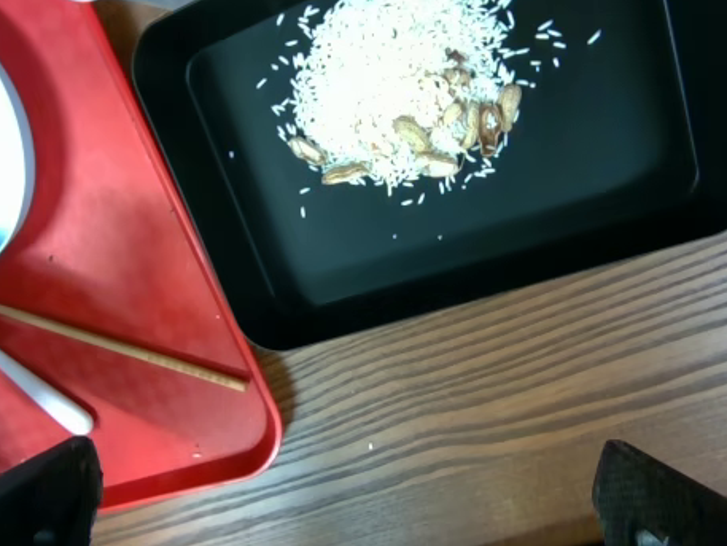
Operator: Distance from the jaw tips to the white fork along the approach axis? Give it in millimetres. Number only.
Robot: 235
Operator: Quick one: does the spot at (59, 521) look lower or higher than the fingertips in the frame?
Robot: lower
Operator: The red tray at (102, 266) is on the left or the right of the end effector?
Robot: left
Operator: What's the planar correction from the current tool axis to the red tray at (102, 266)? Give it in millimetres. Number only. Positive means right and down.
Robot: [-166, +68]
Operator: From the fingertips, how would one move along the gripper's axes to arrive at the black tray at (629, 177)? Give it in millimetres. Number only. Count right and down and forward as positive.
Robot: [+148, -5, +198]
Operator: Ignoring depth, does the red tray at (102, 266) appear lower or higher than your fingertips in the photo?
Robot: higher
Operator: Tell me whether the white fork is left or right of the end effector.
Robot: left
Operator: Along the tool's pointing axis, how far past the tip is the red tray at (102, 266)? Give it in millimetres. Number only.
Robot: 244
